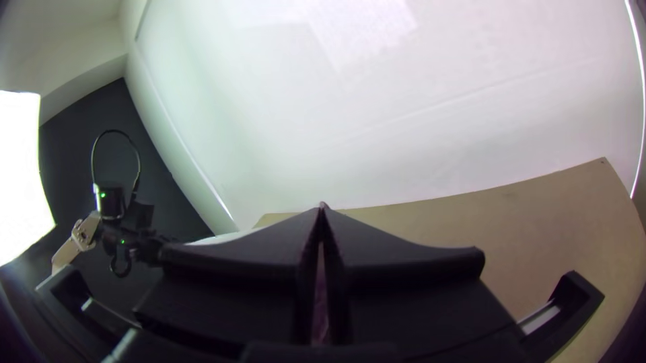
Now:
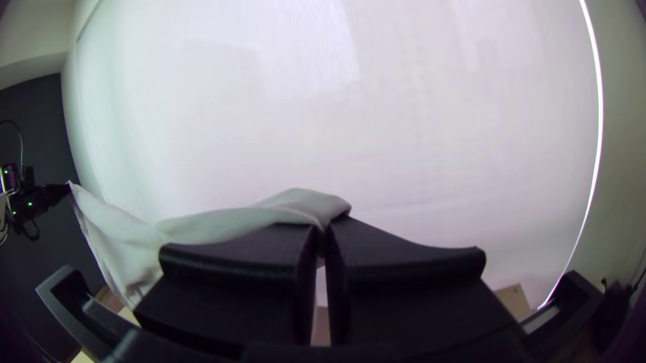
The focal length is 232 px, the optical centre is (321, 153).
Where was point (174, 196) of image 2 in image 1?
[274, 123]
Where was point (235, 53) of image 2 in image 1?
out of view
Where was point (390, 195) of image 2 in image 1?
[472, 61]
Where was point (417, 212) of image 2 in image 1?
[498, 75]
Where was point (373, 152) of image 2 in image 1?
[447, 25]
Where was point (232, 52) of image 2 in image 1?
out of view
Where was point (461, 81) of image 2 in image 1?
out of view
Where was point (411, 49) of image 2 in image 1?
out of view
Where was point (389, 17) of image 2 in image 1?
out of view
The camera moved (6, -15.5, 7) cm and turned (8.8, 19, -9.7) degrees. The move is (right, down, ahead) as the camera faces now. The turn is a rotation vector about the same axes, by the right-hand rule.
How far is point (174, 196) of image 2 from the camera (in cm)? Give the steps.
In image 1: (274, 123)
Lens distortion: too large to triangulate
Depth ≈ 55.5 cm
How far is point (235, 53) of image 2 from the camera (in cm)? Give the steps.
In image 1: out of view, so can't triangulate
Depth ≈ 39.6 cm
